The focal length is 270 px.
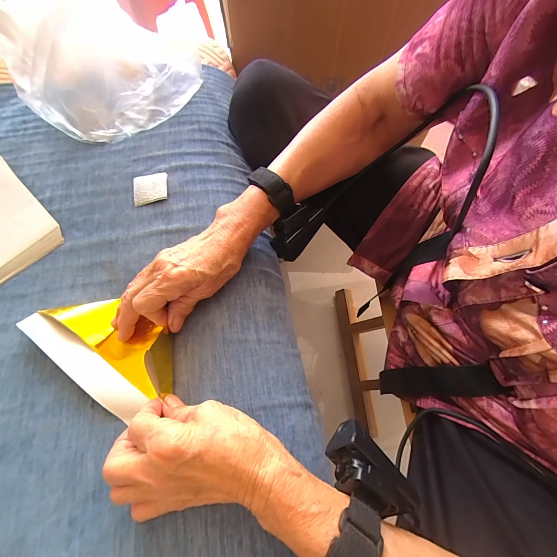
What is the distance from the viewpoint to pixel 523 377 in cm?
19.0

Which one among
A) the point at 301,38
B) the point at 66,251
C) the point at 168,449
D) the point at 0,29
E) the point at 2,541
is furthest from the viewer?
the point at 0,29

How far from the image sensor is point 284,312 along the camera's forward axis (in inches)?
12.81

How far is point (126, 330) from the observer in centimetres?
27.5

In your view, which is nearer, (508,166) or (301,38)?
(508,166)

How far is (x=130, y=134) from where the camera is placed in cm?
37.9

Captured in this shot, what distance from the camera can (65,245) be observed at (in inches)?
13.11

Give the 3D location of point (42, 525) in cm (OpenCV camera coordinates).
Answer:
(-19.7, 20.6, 22.7)

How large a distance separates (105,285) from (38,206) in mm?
148

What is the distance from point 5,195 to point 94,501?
1.249 feet

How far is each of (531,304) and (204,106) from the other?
17.97 inches

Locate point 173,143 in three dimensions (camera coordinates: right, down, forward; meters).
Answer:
(-0.148, -0.189, 0.382)

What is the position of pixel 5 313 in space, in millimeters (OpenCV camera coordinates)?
(-302, 39, 302)

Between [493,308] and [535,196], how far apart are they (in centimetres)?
8.3

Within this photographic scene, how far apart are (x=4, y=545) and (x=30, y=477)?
0.046 meters

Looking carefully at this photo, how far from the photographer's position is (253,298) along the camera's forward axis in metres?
0.303

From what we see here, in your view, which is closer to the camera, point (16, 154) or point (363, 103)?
point (363, 103)

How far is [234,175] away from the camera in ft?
1.226

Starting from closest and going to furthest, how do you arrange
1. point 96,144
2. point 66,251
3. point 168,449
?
point 168,449, point 66,251, point 96,144

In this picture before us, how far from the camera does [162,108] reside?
399mm

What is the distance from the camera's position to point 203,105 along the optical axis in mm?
413

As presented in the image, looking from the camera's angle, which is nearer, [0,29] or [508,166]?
[508,166]

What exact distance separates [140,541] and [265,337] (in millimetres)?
190
